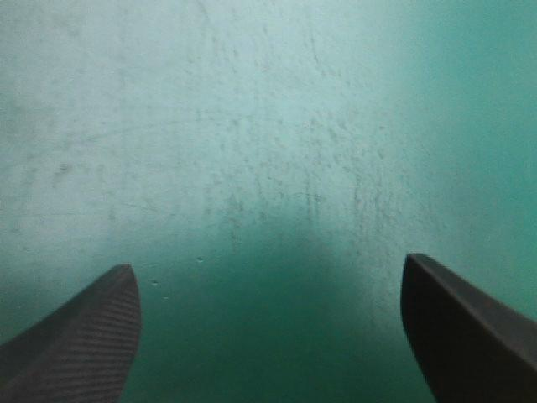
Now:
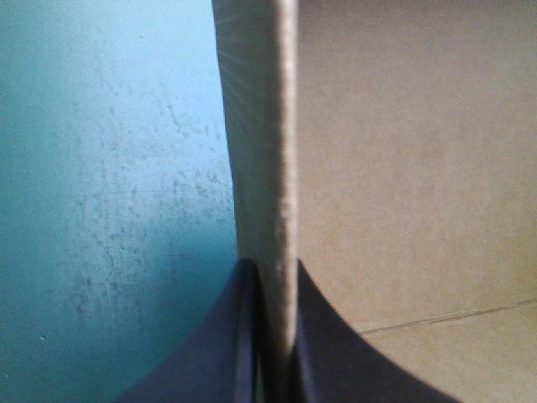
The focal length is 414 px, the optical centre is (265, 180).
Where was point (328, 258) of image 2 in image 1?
out of view
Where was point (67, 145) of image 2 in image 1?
[225, 56]
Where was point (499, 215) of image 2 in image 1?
out of view
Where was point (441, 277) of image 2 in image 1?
out of view
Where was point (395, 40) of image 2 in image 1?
out of view
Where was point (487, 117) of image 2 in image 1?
out of view
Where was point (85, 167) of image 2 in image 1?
[240, 84]
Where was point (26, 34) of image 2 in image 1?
out of view
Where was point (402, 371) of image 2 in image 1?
on the gripper
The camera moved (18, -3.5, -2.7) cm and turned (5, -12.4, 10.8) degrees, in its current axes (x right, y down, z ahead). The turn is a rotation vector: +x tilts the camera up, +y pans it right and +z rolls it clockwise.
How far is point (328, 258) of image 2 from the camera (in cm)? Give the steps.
Same point in image 1: out of view, so can't triangulate
Depth by eye ≈ 19.3 cm
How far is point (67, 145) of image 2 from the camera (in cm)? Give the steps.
Same point in image 1: (225, 56)
Lens distortion: small
Without the rotation = (225, 56) rotated by (-5, 12.4, -10.8) degrees = (296, 96)
Parallax in x = 296 - 67 = 229 px
Pixels from centre = 296 - 265 = 31 px
Depth = (focal length * move right - pixels from centre * move ahead) / parallax = (414 * 18 - 31 * (-2.7)) / 229 = (7452 - (-83.7)) / 229 = 7535.7 / 229 = 32.9 cm
